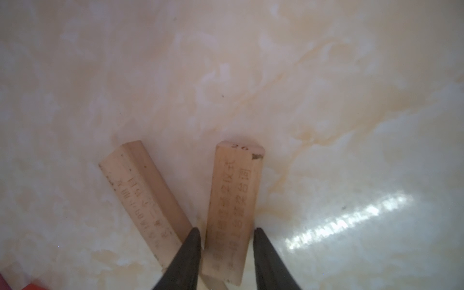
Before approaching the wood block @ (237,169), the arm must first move 0.5 centimeters to the right and 4.2 centimeters up.
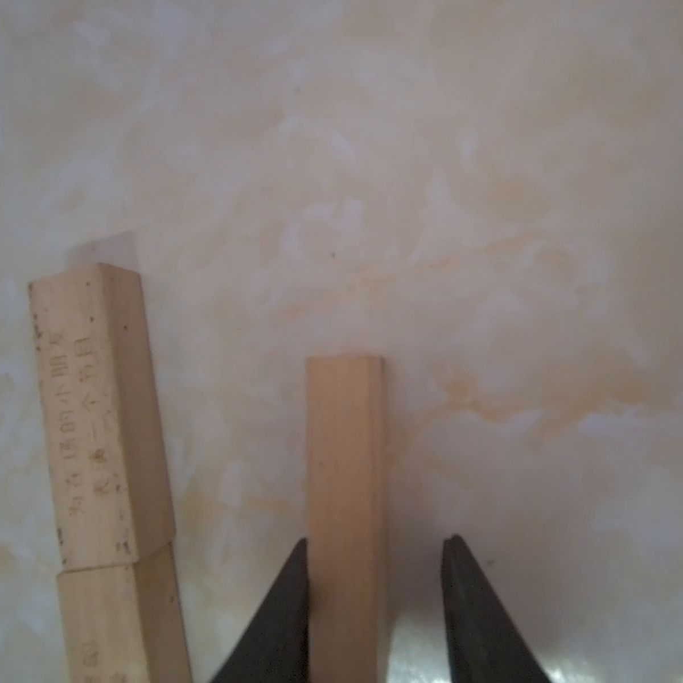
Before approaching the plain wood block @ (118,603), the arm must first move 6.8 centimeters to the left and 1.5 centimeters down.
